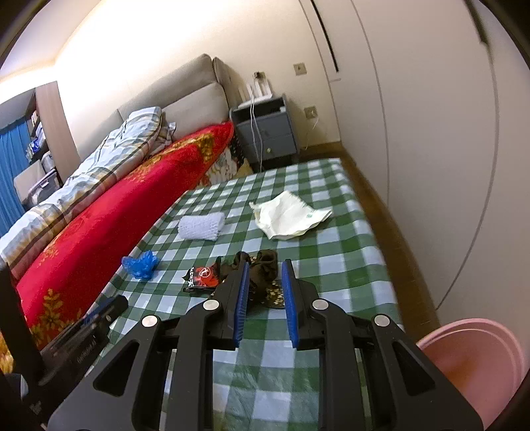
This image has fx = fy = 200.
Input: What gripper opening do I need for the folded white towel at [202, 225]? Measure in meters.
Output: Around 0.047 m across.
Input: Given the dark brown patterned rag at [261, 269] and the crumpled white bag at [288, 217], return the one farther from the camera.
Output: The more distant is the crumpled white bag.
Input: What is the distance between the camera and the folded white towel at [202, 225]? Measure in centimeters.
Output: Close to 37.2 cm.
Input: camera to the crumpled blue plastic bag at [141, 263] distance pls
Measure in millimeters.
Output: Around 319 mm.
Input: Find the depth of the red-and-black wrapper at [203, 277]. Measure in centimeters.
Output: The camera is 26.7 cm from the red-and-black wrapper at [203, 277].
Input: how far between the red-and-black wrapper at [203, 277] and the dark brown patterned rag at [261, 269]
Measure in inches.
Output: About 3.6 in.
